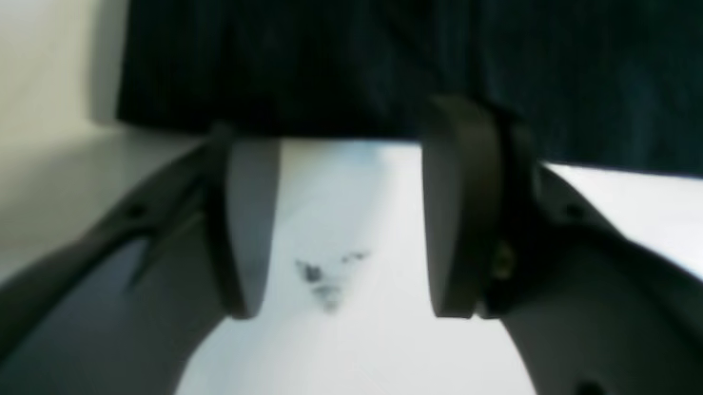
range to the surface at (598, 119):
148 mm
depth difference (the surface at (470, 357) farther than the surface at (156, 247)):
56 mm
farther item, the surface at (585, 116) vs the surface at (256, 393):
the surface at (585, 116)
